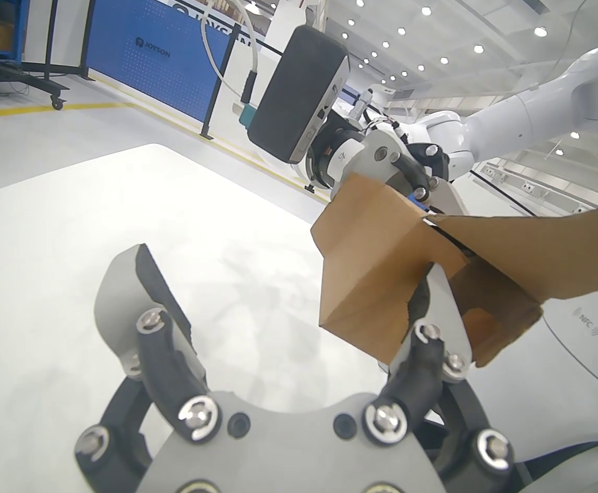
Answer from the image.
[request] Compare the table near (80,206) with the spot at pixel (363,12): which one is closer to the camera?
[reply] The table near (80,206)
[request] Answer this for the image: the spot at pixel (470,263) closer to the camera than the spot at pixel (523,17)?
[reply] Yes
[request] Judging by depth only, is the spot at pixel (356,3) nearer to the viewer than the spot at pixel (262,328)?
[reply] No
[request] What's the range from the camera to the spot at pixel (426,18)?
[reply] 4.3 m
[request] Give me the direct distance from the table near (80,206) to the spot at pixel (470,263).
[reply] 0.5 m
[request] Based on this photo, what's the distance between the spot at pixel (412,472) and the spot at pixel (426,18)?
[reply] 6.4 m
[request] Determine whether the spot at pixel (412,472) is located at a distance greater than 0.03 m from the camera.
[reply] Yes
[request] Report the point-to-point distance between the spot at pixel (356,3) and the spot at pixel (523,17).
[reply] 3.1 m
